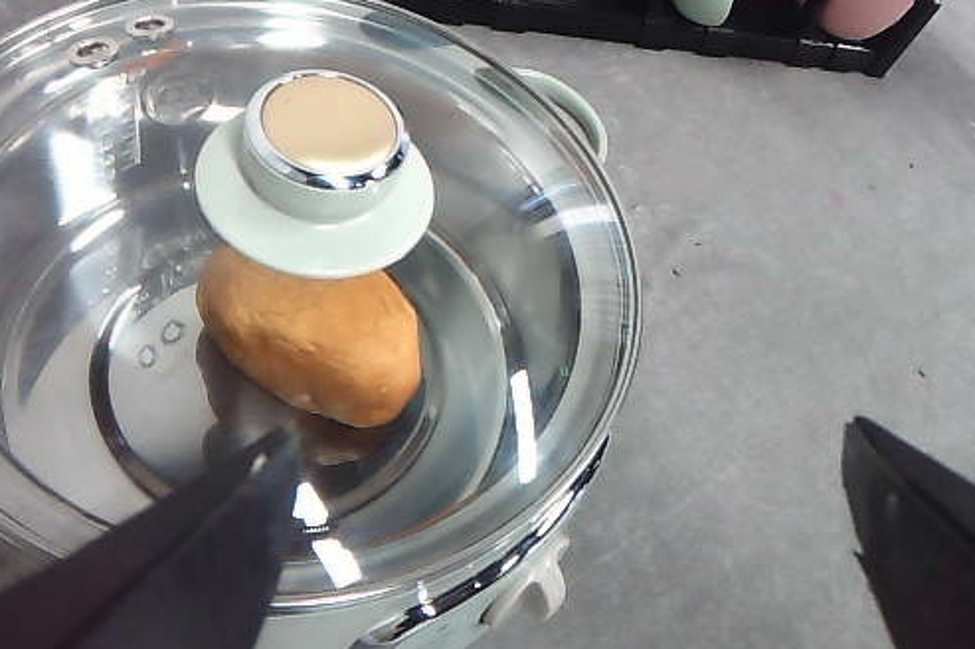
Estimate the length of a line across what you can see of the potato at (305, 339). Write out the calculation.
Real size ≈ 8.1 cm
Endpoints: (204, 324), (419, 357)
Size in pixels = √((419 - 204)² + (357 - 324)²) = 218 px
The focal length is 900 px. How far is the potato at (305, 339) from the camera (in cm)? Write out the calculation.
Distance from the camera = focal length · real size / size in pixels = 900 · 8.1 / 218 = 33.4 cm
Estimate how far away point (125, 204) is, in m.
0.36
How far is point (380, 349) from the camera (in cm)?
32.9
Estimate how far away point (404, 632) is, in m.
0.26
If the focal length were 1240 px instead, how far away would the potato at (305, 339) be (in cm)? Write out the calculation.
Distance from the camera = focal length · real size / size in pixels = 1240 · 8.1 / 218 = 46.1 cm
